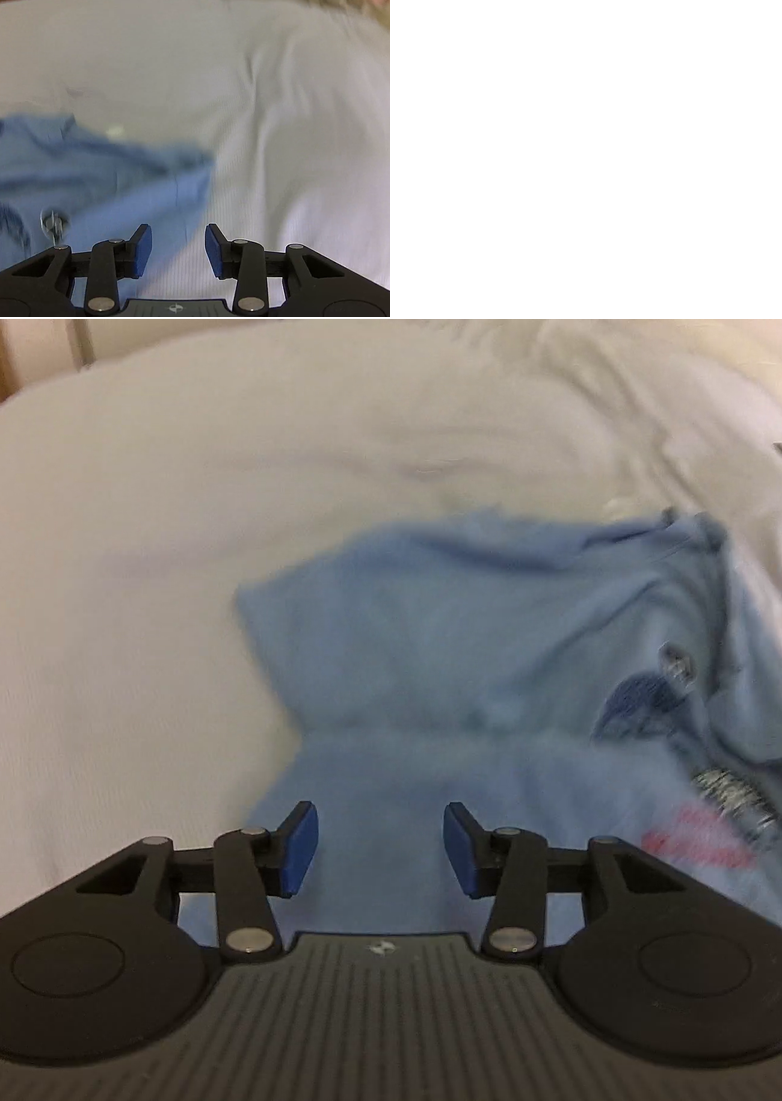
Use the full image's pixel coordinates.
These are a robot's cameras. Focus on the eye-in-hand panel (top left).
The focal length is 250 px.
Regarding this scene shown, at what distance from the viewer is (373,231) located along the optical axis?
20.7 cm

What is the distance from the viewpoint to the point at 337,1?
115.5cm

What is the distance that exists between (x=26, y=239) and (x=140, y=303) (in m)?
0.189

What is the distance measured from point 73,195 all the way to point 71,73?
11.03 inches

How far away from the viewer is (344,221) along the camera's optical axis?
22.2cm

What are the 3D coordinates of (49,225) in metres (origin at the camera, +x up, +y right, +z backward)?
(-0.058, -0.128, -0.188)

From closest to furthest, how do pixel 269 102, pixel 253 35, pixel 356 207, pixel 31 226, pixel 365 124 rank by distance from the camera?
pixel 31 226 < pixel 356 207 < pixel 365 124 < pixel 269 102 < pixel 253 35

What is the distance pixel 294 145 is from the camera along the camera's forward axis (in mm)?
314

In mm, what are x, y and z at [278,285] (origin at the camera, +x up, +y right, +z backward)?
(-106, 73, -184)

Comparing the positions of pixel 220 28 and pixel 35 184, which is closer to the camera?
pixel 35 184

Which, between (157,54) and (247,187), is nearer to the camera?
(247,187)

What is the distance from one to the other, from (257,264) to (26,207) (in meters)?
0.216

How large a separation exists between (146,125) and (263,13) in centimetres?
58.6

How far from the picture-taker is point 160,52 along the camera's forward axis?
17.85 inches

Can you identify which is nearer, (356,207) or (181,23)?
(356,207)

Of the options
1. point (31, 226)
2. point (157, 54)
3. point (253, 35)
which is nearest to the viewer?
point (31, 226)

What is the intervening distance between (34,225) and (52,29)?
553 mm

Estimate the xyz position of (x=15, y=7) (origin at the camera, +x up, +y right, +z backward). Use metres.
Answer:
(0.617, -0.687, -0.653)

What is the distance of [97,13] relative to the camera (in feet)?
1.886

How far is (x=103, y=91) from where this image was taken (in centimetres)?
36.6

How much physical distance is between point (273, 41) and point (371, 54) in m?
0.271

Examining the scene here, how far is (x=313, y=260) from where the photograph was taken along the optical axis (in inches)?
3.07

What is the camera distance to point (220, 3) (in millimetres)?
719
